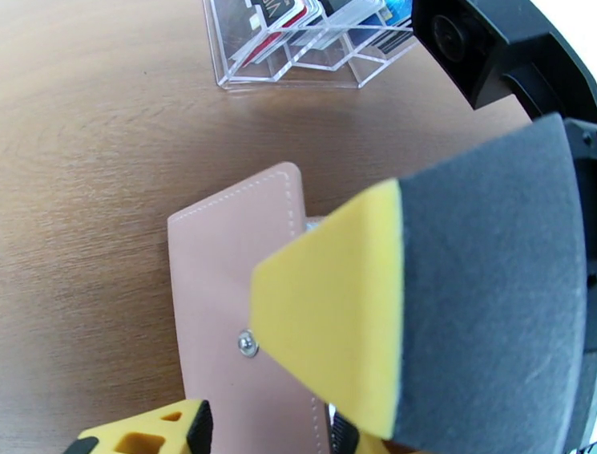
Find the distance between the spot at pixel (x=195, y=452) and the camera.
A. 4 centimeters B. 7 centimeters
B. 7 centimeters
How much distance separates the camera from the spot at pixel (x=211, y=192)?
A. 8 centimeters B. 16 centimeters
B. 16 centimeters
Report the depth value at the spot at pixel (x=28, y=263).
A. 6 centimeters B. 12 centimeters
B. 12 centimeters
